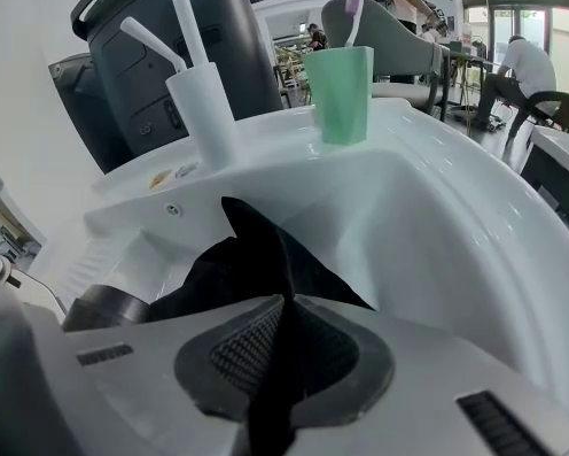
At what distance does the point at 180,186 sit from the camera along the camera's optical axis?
0.651ft

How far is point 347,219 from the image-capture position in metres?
0.208

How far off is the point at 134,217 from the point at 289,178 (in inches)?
10.48

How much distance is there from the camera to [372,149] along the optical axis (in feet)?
0.496

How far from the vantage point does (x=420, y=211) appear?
0.116 meters

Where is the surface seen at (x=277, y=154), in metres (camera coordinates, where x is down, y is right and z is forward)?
(-0.082, -0.009, 0.182)

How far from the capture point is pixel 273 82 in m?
0.445

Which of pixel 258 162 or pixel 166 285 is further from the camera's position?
pixel 166 285

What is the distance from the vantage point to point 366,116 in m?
0.140

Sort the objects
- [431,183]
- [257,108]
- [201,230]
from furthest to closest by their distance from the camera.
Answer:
[257,108]
[201,230]
[431,183]

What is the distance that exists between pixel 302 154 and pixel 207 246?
0.198m

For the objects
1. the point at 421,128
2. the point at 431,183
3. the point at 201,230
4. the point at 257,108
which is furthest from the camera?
the point at 257,108

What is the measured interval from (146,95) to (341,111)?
554 mm

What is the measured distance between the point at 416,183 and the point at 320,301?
0.119 m

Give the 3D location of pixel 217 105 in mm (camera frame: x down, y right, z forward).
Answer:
(-123, -70, 144)

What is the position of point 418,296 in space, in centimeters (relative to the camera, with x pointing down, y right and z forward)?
(6.0, 10.9, 11.8)

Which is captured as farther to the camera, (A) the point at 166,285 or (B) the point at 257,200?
(A) the point at 166,285

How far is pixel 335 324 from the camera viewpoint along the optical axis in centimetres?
7.6

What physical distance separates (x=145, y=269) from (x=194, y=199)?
16.4 centimetres

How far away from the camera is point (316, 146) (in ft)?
0.575

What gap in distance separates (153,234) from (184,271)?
0.082 m

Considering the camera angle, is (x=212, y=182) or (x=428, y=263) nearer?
(x=428, y=263)

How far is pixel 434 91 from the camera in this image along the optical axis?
379 mm
